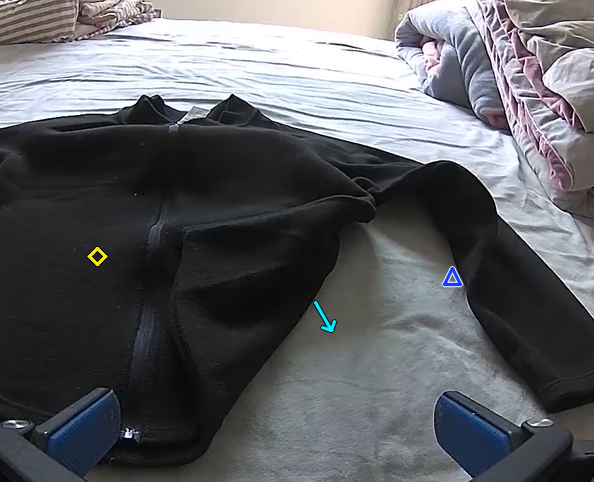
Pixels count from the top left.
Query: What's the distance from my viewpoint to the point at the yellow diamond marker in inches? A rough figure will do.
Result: About 14 inches
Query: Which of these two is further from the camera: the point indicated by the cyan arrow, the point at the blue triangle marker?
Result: The point at the blue triangle marker
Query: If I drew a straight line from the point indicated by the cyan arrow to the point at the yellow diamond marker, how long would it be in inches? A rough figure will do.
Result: About 8 inches
